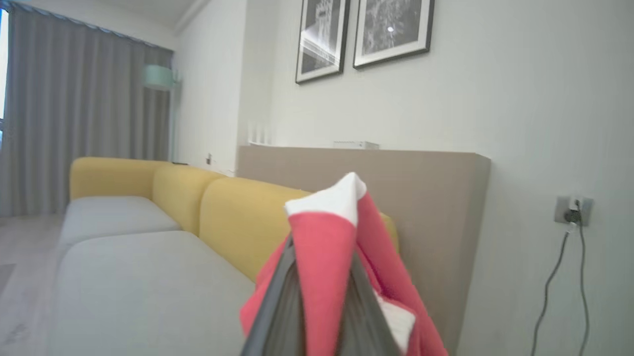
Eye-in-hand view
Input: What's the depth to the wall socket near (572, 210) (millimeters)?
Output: Somewhere near 723 millimeters.
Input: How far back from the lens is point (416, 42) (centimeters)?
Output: Roughly 108.7 centimeters from the viewpoint.
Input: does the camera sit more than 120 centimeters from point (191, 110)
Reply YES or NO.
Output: YES
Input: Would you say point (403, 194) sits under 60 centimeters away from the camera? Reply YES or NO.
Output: NO
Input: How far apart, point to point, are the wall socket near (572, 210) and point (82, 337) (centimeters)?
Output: About 139.2 centimeters, straight-line.
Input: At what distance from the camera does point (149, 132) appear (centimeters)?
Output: That's 296.6 centimeters.
